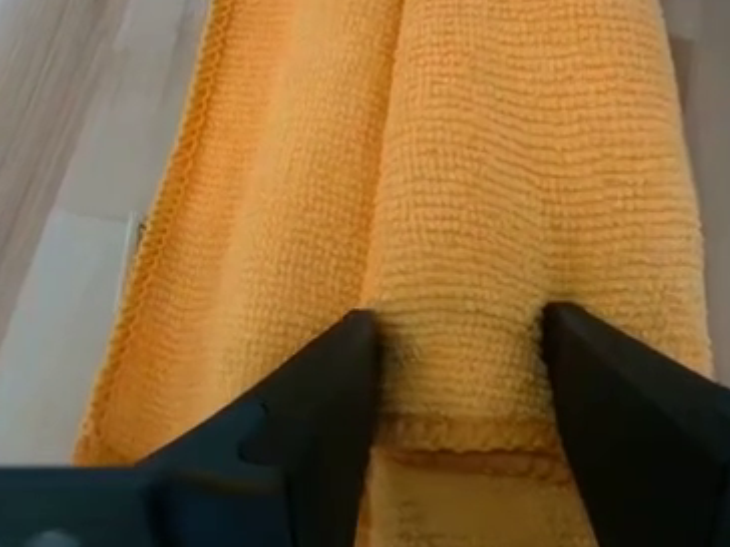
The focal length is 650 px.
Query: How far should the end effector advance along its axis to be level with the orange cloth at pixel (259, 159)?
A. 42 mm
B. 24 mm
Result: B. 24 mm
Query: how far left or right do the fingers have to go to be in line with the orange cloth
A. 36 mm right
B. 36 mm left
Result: B. 36 mm left
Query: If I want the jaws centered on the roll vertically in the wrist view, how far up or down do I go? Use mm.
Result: 5 mm up
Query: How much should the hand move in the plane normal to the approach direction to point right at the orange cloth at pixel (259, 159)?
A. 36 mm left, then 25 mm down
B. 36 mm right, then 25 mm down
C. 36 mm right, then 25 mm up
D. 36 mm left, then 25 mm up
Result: D. 36 mm left, then 25 mm up
